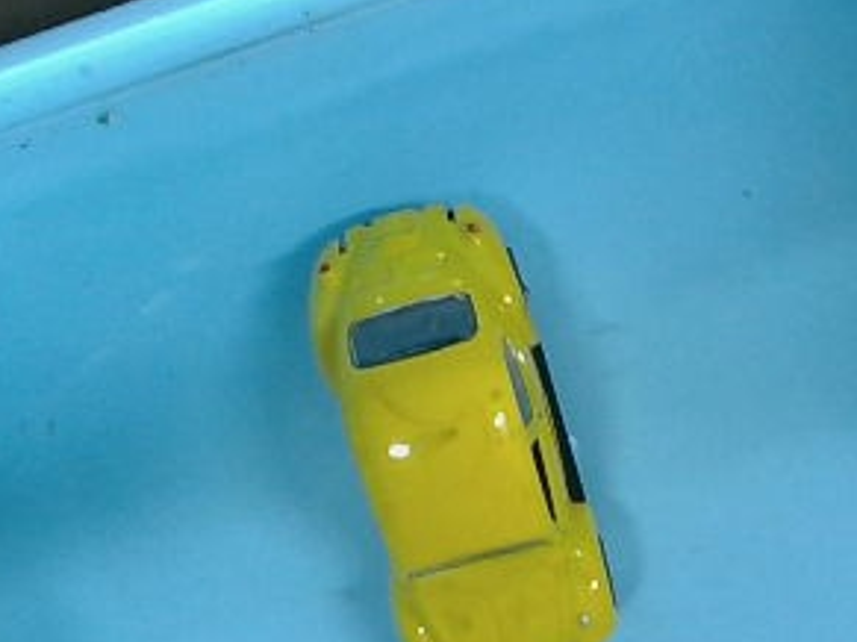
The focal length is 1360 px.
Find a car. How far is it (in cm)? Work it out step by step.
Position in the image: (428, 343)
Opposite edges: (360, 472), (561, 411)
Apparent size = √((561 - 360)² + (472 - 411)²) = 210 px
True size ≈ 4.5 cm
Distance from the camera = focal length × true size / apparent size = 1360 × 4.5 / 210 = 29.1 cm
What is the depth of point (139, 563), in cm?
33.2
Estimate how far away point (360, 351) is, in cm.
28.9
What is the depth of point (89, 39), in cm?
22.1
